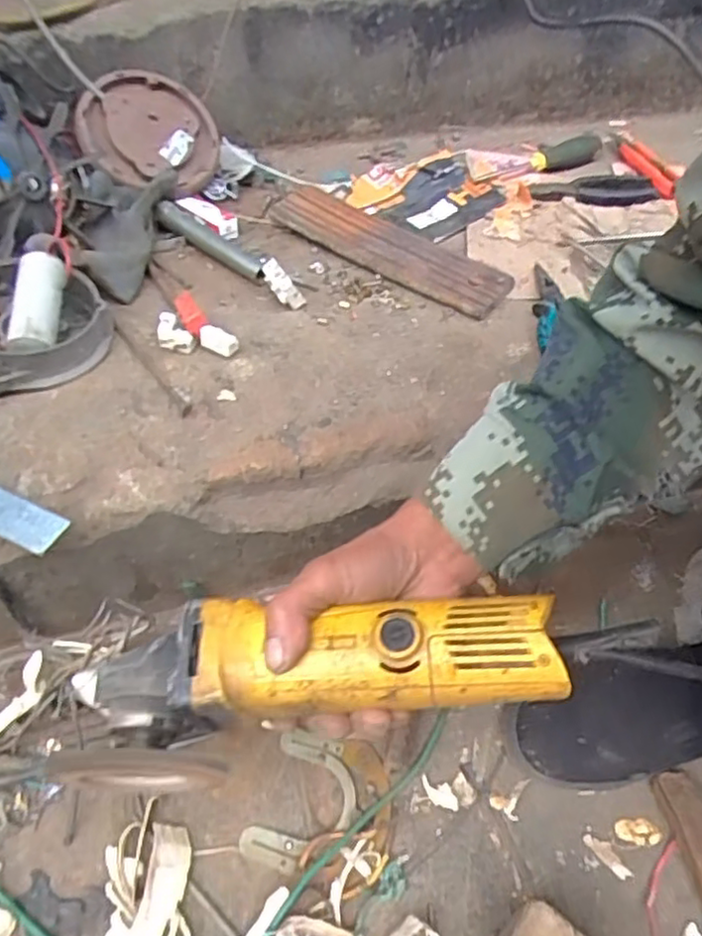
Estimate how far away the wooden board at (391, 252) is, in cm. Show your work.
Opposite edges: (278, 201), (502, 302)
Real size ≈ 25.6 cm
Apparent size = sqrt((502 - 278)^2 + (302 - 201)^2) = 246 px
Focal length ≈ 660 px
Distance = focal length * real size / apparent size = 660 * 25.6 / 246 = 68.7 cm
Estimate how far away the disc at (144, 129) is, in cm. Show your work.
Opposite edges: (74, 131), (219, 132)
Real size ≈ 15.6 cm
Apparent size = sqrt((219 - 74)^2 + (132 - 131)^2) = 145 px
Distance = focal length * real size / apparent size = 660 * 15.6 / 145 = 71.0 cm
